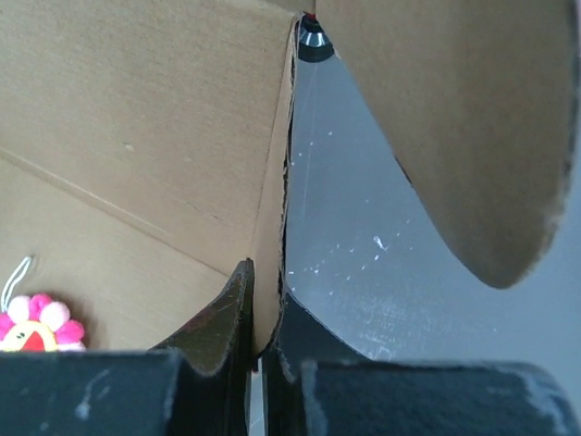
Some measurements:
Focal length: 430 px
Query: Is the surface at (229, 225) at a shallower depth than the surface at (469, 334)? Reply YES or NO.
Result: YES
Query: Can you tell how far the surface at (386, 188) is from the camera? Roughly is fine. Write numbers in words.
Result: thirty-one centimetres
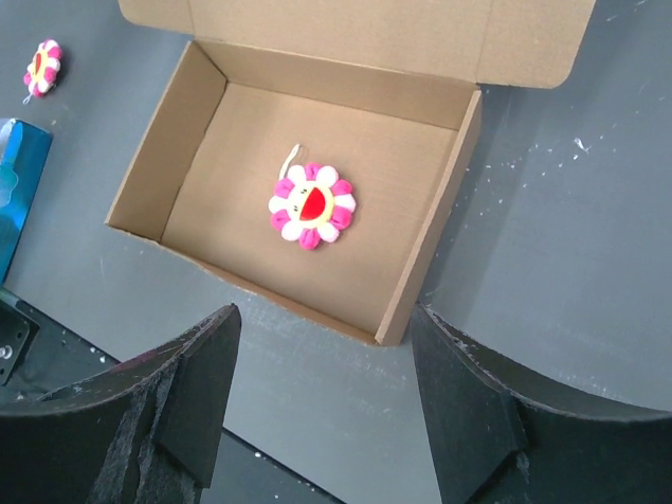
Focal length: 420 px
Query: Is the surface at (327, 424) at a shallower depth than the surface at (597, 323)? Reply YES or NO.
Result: NO
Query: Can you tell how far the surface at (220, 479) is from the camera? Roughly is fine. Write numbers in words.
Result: thirty-four centimetres
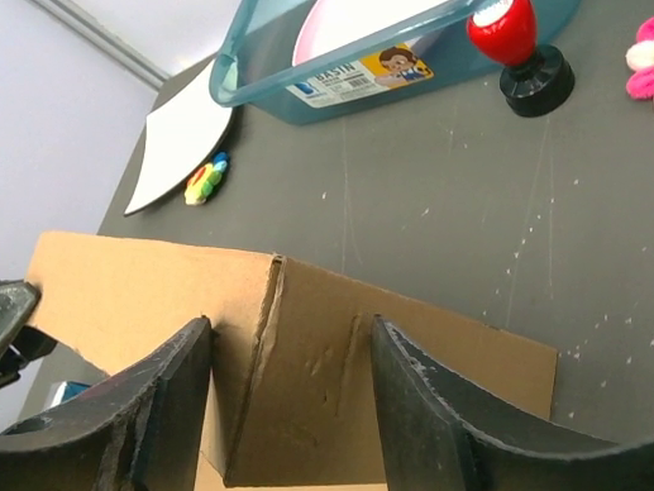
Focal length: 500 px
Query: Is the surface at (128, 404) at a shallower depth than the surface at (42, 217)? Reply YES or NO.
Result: YES
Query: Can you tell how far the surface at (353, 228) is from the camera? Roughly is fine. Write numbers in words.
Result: forty centimetres
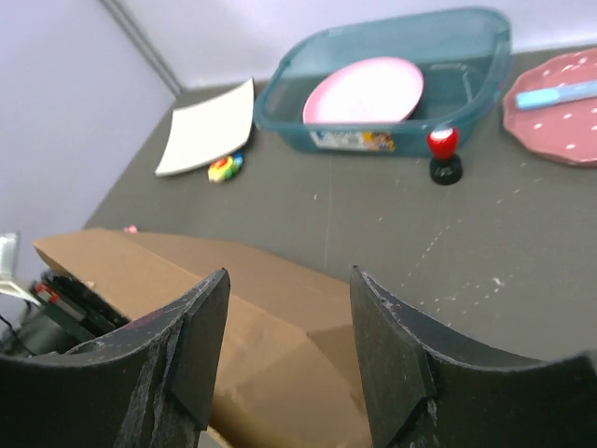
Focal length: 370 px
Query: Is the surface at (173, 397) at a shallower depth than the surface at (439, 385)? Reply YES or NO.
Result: NO
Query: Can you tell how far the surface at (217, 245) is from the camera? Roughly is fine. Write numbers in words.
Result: forty-five centimetres
